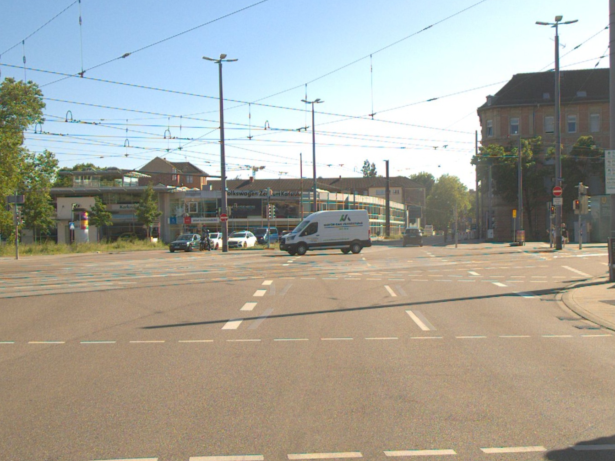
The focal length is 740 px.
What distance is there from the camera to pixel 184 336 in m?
11.4

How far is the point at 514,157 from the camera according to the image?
78035mm

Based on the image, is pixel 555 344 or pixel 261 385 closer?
pixel 261 385

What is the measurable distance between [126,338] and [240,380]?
157 inches

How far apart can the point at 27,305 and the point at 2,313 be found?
4.81 feet

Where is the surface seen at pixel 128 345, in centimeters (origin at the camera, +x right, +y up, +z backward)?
(-249, -154, -1042)

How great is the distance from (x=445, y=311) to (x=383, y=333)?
365cm

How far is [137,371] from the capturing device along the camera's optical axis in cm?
841

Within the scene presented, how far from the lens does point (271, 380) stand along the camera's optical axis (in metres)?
7.86

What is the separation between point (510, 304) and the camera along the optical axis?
52.4ft

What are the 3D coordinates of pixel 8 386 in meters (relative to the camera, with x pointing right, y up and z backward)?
(-3.03, -1.51, -7.61)

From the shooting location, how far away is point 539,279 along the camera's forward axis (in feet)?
74.0

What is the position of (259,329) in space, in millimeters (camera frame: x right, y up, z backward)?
(-776, -1549, -12115)

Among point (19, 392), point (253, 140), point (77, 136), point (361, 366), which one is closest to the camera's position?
point (19, 392)

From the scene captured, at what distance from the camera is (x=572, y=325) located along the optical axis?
41.5 ft

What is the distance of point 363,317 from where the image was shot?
13.7m

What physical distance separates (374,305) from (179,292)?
5501 millimetres

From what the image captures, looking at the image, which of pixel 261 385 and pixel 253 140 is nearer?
pixel 261 385

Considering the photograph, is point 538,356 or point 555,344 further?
point 555,344

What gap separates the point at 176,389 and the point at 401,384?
2288 mm

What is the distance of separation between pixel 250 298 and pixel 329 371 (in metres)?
9.12

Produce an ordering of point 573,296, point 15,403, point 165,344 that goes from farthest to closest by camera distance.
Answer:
point 573,296, point 165,344, point 15,403

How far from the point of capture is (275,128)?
99.9ft
